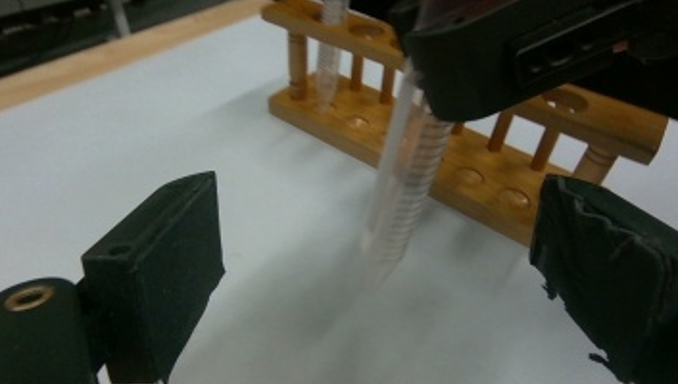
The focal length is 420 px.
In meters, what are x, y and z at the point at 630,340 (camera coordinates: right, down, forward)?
(0.047, 0.024, 0.067)

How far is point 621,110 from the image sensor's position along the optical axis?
202 millimetres

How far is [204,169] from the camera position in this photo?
0.933 ft

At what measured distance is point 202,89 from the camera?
35.8 centimetres

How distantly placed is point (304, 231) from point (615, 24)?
0.631 feet

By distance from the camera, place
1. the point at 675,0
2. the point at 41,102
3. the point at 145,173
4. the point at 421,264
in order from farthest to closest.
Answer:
the point at 41,102
the point at 145,173
the point at 421,264
the point at 675,0

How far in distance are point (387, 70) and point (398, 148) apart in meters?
0.21

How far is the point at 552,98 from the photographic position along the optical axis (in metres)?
0.21

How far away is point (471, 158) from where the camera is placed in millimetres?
282

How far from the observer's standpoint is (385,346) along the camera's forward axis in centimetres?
20.0

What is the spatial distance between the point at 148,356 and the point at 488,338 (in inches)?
7.02

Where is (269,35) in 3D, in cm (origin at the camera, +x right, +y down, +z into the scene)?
(-7.4, -16.7, 44.1)

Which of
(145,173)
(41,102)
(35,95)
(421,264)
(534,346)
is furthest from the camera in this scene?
(35,95)

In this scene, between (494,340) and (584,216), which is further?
(494,340)

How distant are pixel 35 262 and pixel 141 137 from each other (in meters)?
0.12

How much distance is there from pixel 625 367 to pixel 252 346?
16.2 cm

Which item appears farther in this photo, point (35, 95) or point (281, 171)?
point (35, 95)

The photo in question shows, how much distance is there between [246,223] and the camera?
252mm

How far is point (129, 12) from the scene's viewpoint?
6.456 ft

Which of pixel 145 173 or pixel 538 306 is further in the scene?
pixel 145 173

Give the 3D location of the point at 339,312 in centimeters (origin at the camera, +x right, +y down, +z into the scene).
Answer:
(0.0, 6.1, 21.2)

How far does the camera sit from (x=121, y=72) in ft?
1.23

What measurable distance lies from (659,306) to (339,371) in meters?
0.15
